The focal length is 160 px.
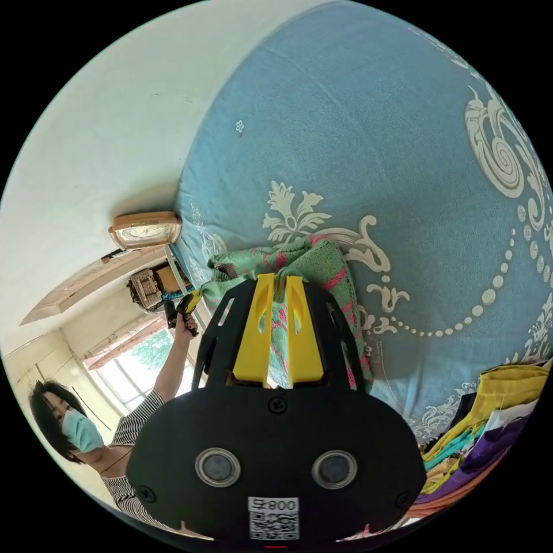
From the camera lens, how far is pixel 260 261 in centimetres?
37.0

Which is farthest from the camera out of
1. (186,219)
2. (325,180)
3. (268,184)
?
(186,219)

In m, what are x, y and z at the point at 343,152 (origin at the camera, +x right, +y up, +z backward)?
(0.089, 0.178, -0.171)

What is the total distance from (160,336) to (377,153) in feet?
15.722

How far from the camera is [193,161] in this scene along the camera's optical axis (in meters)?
0.439

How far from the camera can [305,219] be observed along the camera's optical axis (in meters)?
0.272

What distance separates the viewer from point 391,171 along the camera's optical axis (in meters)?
0.143

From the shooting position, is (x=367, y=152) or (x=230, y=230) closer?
(x=367, y=152)

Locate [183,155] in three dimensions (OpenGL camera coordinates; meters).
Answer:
(-0.374, 0.494, -0.452)

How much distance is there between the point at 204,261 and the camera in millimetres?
795

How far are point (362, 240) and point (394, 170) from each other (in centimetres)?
11.1

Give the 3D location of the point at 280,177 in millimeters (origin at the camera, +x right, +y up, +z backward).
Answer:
(4, 191, -263)

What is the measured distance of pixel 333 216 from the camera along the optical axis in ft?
0.765

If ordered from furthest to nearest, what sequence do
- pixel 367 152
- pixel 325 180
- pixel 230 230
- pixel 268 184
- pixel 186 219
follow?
pixel 186 219, pixel 230 230, pixel 268 184, pixel 325 180, pixel 367 152

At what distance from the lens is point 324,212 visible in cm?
24.1

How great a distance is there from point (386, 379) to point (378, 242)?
0.309 meters

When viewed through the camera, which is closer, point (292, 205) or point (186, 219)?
point (292, 205)

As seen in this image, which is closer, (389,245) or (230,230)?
(389,245)

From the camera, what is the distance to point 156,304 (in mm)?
2564

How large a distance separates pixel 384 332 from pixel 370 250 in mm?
154

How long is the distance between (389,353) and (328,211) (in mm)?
290

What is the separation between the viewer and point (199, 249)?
78.0 cm

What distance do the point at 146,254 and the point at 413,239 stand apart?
290.9cm
